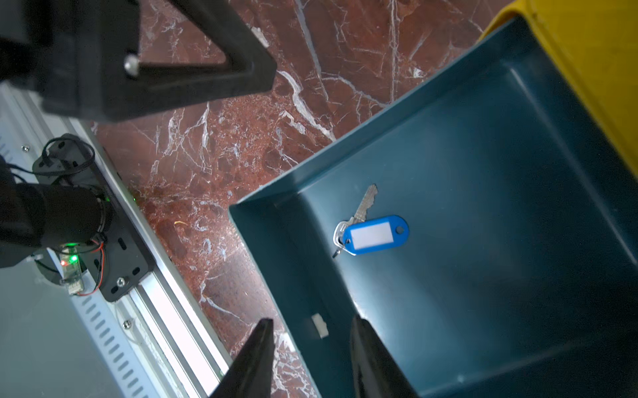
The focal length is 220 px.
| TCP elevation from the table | 5.9 in |
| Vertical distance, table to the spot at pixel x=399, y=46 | 0.0 in |
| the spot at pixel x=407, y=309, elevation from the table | 2.7 in |
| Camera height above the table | 9.7 in |
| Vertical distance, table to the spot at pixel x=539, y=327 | 3.1 in |
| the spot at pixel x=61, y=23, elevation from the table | 7.7 in |
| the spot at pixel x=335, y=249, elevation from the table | 2.6 in |
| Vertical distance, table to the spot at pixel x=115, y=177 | 0.0 in |
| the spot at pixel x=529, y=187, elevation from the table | 3.3 in |
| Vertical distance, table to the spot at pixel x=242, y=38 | 6.0 in |
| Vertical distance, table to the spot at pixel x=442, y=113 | 3.2 in |
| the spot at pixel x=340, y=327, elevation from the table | 2.5 in |
